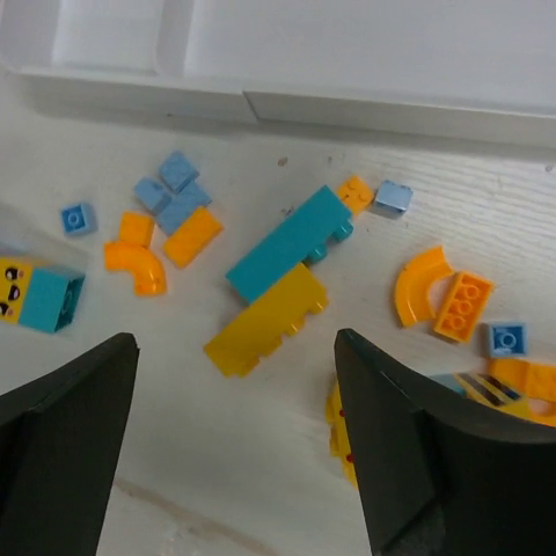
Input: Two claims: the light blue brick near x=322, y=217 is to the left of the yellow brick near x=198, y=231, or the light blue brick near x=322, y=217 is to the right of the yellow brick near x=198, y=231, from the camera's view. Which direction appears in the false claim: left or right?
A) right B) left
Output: B)
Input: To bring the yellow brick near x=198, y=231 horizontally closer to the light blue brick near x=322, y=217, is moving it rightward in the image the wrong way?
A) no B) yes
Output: A)
